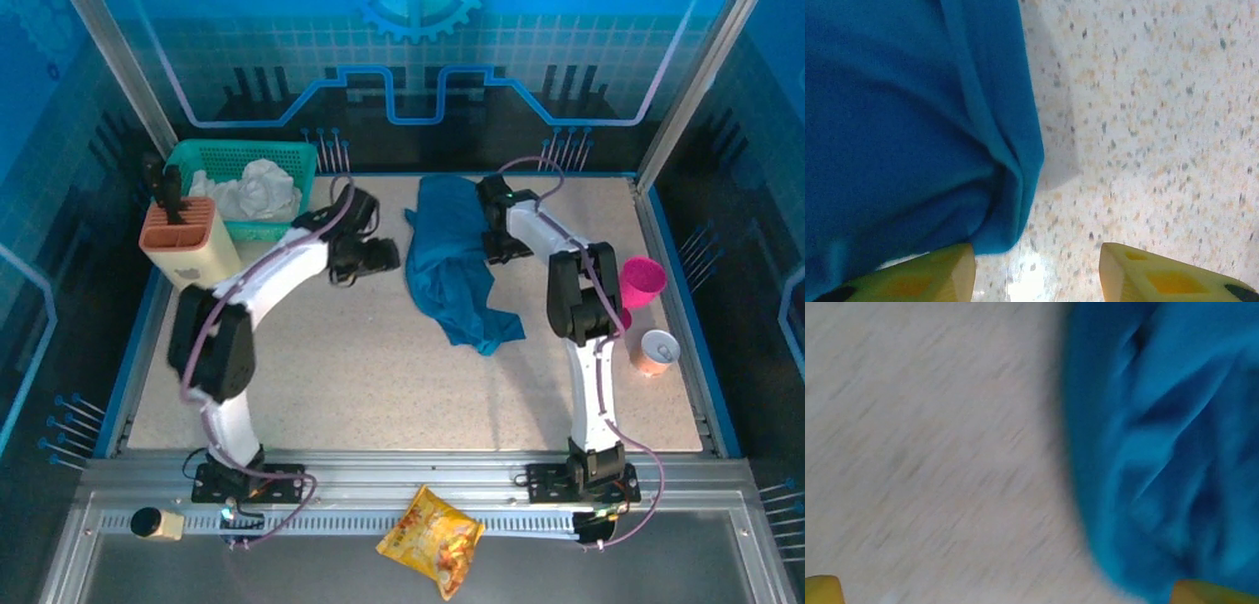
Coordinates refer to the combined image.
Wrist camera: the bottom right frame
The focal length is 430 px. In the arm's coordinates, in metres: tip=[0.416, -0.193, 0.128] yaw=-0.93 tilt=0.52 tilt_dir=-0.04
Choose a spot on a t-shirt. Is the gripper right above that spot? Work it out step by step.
T-shirt: pixel (1207, 391)
Going straight down, the gripper lands at: (924, 500)
Gap right in the image ~ 0.122 m
Gap up in the image ~ 0.050 m
Image right, in the arm's axes = (cos(yaw), sin(yaw)) = (cos(-0.93), sin(-0.93)) = (0.598, -0.802)
Image up, in the arm's axes = (-sin(yaw), cos(yaw)) = (0.802, 0.598)
Move = gap right * image right + gap up * image up = 0.122 * (0.598, -0.802) + 0.050 * (0.802, 0.598) = (0.113, -0.068) m
Target = tip + move = (0.416, -0.193) + (0.113, -0.068) = (0.529, -0.261) m
Length of the move = sqrt(0.113**2 + (-0.068)**2) = 0.132 m
Lined up (within 0.02 m)? 0.132 >= 0.02, so no
